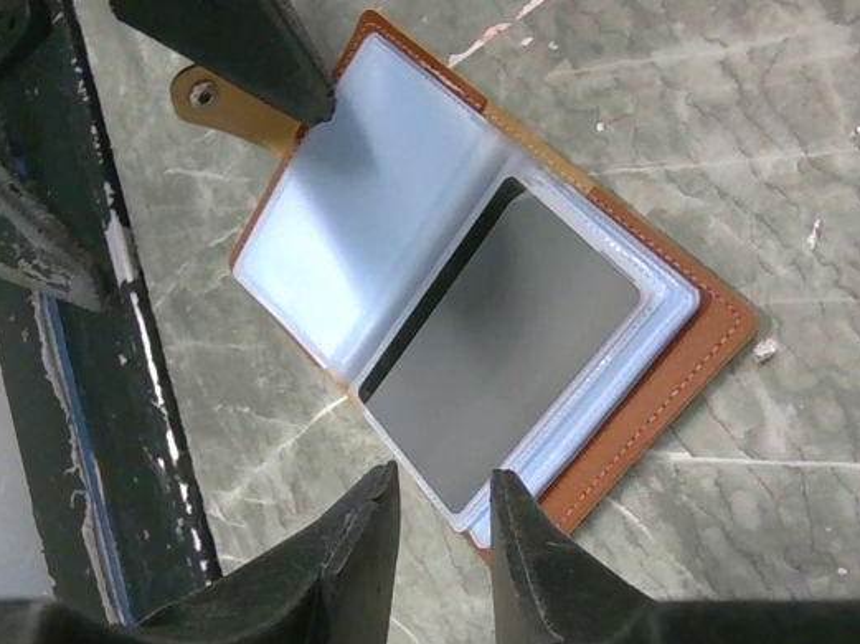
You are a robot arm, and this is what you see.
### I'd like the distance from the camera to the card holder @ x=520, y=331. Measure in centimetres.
It's about 20.0 centimetres away.

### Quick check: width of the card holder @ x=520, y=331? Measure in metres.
0.098 metres, roughly.

